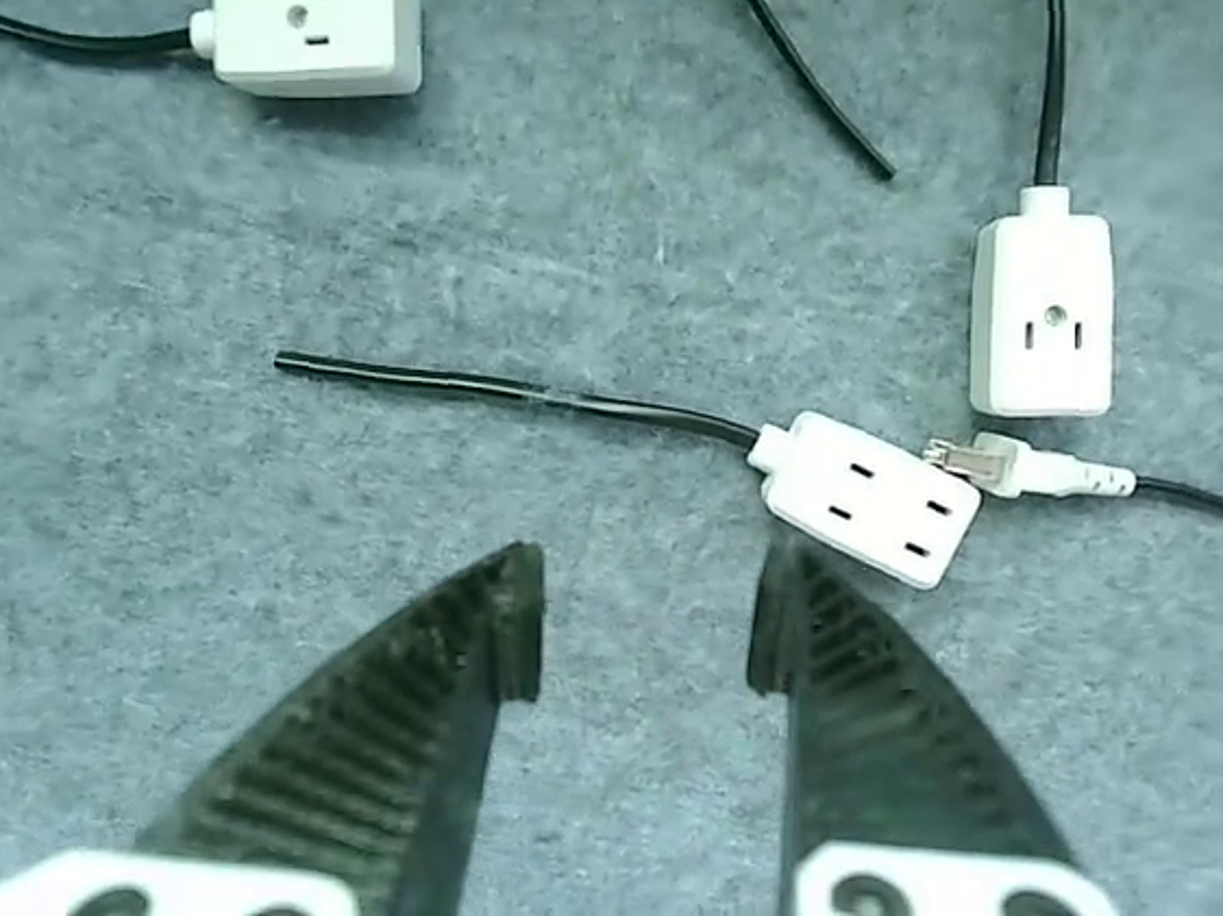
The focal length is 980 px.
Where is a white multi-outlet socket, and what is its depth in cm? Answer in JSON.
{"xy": [841, 486], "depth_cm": 25.0}
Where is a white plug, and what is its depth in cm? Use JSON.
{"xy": [1045, 268], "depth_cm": 24.3}
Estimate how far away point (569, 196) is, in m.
0.26
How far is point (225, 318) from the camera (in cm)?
27.0
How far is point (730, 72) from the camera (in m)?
0.26
